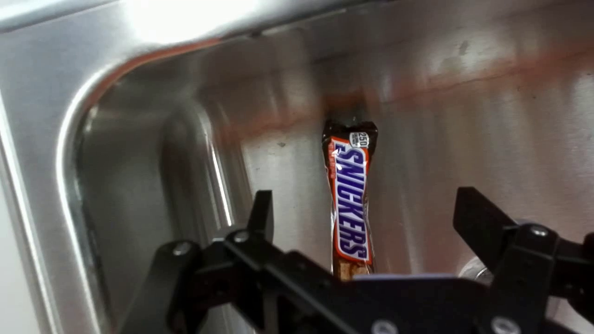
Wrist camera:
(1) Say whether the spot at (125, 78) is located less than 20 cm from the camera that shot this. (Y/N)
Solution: Y.
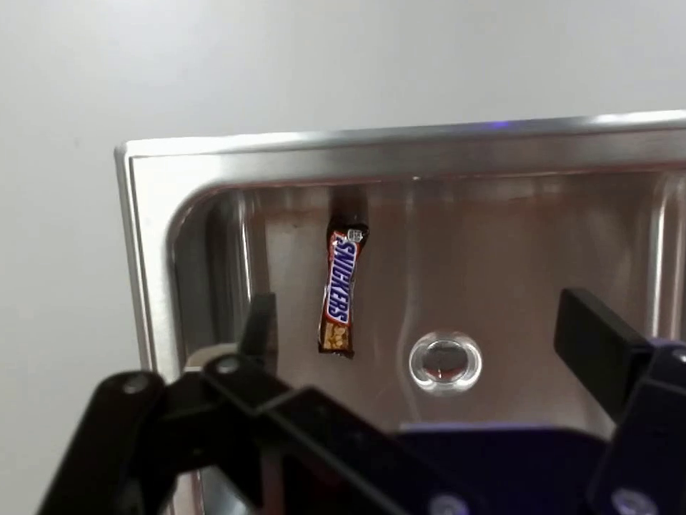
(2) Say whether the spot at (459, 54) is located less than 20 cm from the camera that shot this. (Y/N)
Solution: N.
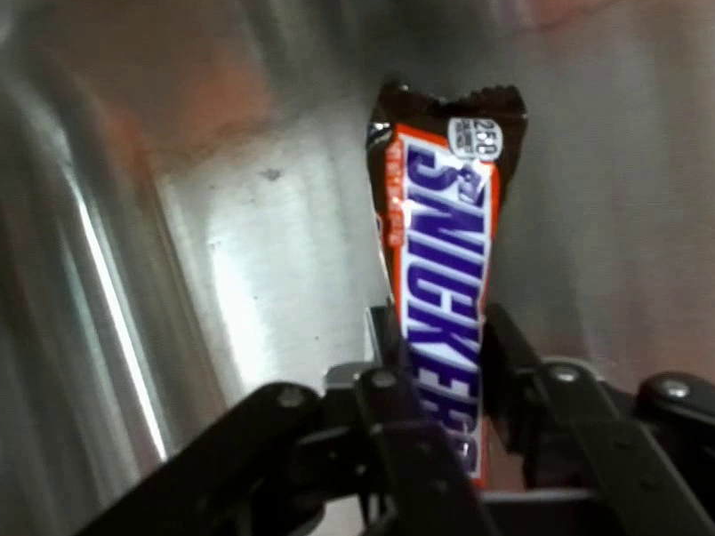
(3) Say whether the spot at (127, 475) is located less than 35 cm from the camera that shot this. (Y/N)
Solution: Y.
